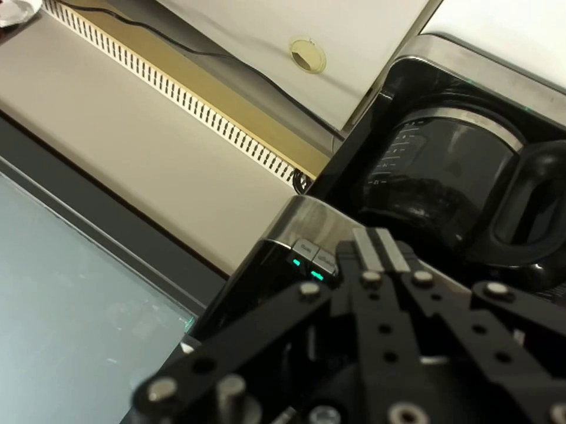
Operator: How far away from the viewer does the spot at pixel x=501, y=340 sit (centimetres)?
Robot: 9.3 centimetres
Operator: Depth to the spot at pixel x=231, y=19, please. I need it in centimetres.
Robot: 77.4 centimetres
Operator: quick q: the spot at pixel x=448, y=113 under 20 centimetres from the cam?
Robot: Nope
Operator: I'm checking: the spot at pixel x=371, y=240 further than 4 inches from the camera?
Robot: Yep
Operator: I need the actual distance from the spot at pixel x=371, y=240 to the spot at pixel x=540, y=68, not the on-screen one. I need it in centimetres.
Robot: 33.4 centimetres
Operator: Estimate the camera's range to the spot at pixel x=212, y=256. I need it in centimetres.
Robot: 71.7 centimetres
